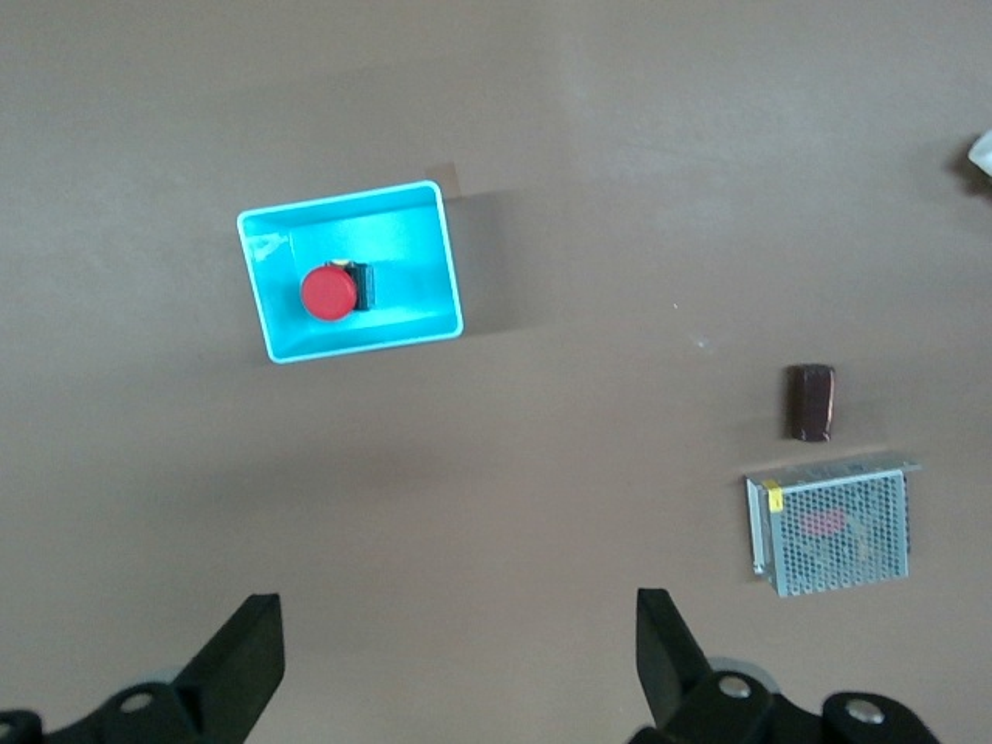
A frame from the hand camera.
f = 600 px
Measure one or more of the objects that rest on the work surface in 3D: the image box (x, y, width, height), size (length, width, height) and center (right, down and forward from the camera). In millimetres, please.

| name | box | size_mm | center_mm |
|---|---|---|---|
| metal power supply | [746, 454, 173, 143] | [129, 108, 32] | [284, 129, 508] |

